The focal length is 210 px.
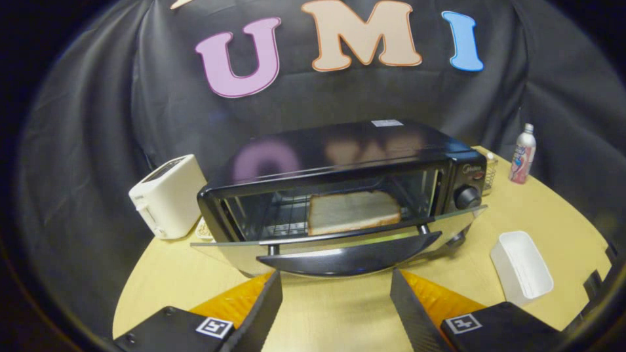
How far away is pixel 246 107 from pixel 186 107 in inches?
8.94

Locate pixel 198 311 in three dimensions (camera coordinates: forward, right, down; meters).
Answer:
(0.076, -0.061, 0.075)

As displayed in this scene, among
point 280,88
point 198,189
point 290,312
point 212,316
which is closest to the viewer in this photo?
point 212,316

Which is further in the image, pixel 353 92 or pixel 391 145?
pixel 353 92

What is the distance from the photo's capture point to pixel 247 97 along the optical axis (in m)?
0.599

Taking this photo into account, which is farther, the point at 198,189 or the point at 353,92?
the point at 353,92

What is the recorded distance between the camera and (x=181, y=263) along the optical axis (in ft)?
1.136

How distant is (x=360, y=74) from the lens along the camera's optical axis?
564mm

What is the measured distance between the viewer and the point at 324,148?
263mm

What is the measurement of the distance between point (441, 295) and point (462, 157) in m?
0.170

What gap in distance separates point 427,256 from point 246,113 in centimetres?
63.5

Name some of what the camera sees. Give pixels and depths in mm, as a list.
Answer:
- table (333, 345): 174 mm
- toaster oven (340, 194): 311 mm

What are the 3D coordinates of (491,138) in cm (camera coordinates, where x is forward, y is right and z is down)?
(64.3, 72.1, -19.5)

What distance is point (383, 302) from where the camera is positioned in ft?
0.737

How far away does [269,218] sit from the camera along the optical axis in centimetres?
34.2

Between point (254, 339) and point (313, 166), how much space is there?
0.585 ft

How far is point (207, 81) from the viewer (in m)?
0.566

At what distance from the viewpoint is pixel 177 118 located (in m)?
0.618
